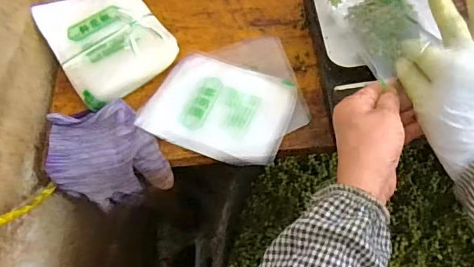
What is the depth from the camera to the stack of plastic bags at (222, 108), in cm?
47.3
